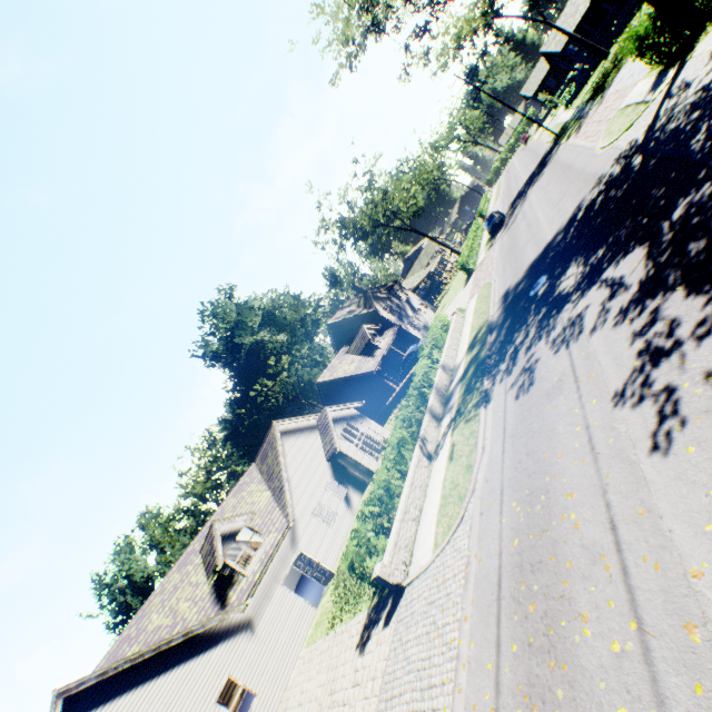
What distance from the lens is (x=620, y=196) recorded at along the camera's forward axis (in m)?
12.7

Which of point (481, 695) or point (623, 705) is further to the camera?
point (481, 695)

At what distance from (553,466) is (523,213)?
91.2 ft

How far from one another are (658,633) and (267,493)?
2254cm

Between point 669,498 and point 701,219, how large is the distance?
6.55 m

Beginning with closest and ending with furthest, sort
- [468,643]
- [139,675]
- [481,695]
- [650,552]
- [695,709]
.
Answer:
1. [695,709]
2. [650,552]
3. [481,695]
4. [468,643]
5. [139,675]

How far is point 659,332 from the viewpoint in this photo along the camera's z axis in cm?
703

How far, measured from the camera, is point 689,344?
6184 millimetres

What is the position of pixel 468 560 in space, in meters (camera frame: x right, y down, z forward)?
(2.68, 4.85, 8.46)

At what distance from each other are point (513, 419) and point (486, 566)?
4281mm

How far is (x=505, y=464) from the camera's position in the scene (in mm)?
9438

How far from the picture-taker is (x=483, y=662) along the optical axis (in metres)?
6.30

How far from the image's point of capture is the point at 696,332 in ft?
20.3

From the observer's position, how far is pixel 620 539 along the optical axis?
5.29 metres

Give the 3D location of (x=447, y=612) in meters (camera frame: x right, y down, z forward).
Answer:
(2.07, 5.79, 8.04)

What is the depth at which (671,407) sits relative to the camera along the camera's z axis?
18.9 ft

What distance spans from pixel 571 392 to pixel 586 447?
195 centimetres

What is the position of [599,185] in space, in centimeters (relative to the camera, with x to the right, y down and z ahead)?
(1063, -747, 1556)

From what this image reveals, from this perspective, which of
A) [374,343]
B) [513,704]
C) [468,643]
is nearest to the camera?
[513,704]

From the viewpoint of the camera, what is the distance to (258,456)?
2709cm

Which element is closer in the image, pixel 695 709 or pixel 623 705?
pixel 695 709

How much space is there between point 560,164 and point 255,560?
33.7 m

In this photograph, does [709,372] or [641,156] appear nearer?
[709,372]
